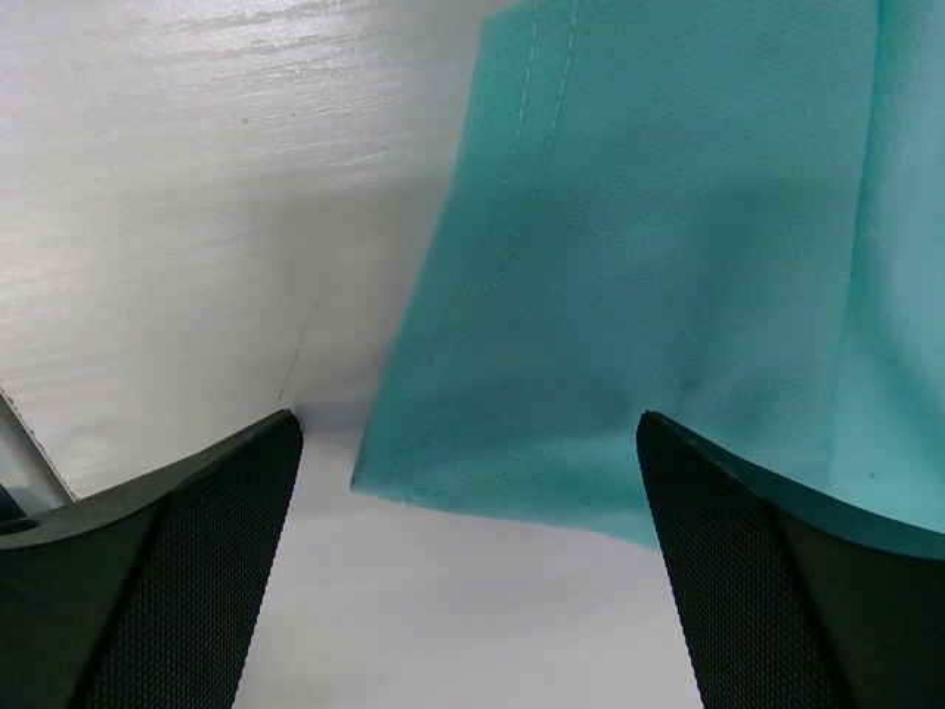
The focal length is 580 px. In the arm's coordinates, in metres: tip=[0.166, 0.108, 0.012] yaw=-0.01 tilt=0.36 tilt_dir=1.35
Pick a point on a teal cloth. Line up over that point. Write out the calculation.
Teal cloth: pixel (690, 229)
Going straight down, the gripper lands at: (463, 422)
Offset right in the picture ≈ 0.049 m
Offset up in the picture ≈ 0.051 m
Picture right, in the arm's axes = (cos(yaw), sin(yaw)) = (cos(-0.01), sin(-0.01)) = (1.000, -0.010)
Picture up, in the arm's axes = (-sin(yaw), cos(yaw)) = (0.010, 1.000)
Move = offset right × picture right + offset up × picture up = 0.049 × (1.000, -0.010) + 0.051 × (0.010, 1.000) = (0.050, 0.051) m
New position = tip + move = (0.166, 0.108) + (0.050, 0.051) = (0.216, 0.159) m
Distance to move = √(0.050² + 0.051²) = 0.071 m
Lined up to begin with (within 0.02 m)? 0.071 ≥ 0.02, so no
